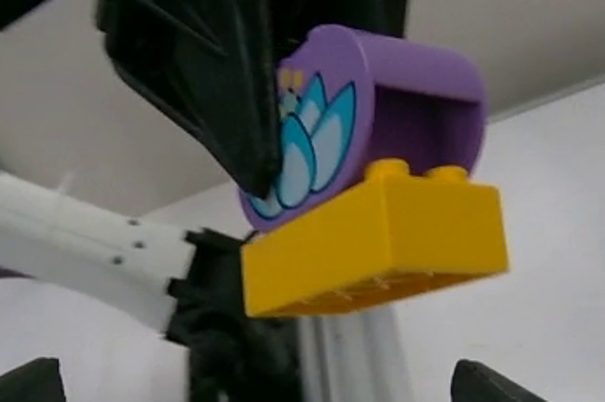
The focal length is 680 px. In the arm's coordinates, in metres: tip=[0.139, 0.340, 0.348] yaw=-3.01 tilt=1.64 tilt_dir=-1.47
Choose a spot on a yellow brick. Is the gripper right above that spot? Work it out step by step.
Yellow brick: pixel (380, 248)
Spot straight below the gripper: below the picture
Gap right in the picture ≈ 0.034 m
Gap up in the picture ≈ 0.009 m
Picture right, in the arm's axes = (cos(yaw), sin(yaw)) = (cos(-3.01), sin(-3.01)) = (-0.991, -0.131)
Picture up, in the arm's axes = (-sin(yaw), cos(yaw)) = (0.131, -0.991)
Move = gap right × picture right + gap up × picture up = 0.034 × (-0.991, -0.131) + 0.009 × (0.131, -0.991) = (-0.033, -0.013) m
Target = tip + move = (0.139, 0.340) + (-0.033, -0.013) = (0.106, 0.327) m
Length of the move = √((-0.033)² + (-0.013)²) = 0.035 m
Lined up (within 0.02 m)? 0.035 ≥ 0.02, so no
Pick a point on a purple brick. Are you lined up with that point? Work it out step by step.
Purple brick: pixel (397, 92)
Spot straight below the gripper: below the picture
Gap right in the picture ≈ 0.046 m
Gap up in the picture ≈ 0.040 m
Picture right, in the arm's axes = (cos(yaw), sin(yaw)) = (cos(-3.01), sin(-3.01)) = (-0.991, -0.131)
Picture up, in the arm's axes = (-sin(yaw), cos(yaw)) = (0.131, -0.991)
Move = gap right × picture right + gap up × picture up = 0.046 × (-0.991, -0.131) + 0.040 × (0.131, -0.991) = (-0.040, -0.046) m
Target = tip + move = (0.139, 0.340) + (-0.040, -0.046) = (0.099, 0.294) m
Length of the move = √((-0.040)² + (-0.046)²) = 0.061 m
Lined up (within 0.02 m)? 0.061 ≥ 0.02, so no
